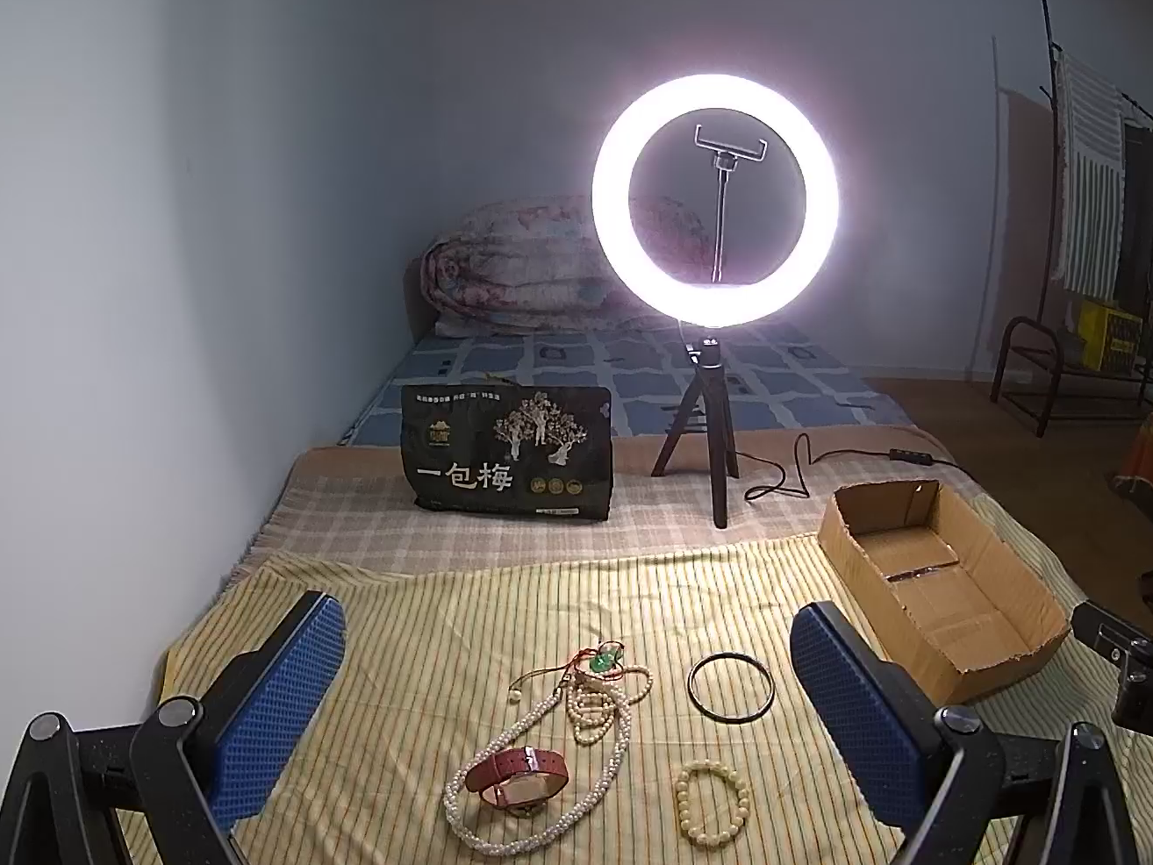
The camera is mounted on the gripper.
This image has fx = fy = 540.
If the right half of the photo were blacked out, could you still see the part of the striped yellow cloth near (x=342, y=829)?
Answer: Yes.
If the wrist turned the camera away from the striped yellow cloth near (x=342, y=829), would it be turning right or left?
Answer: Right.
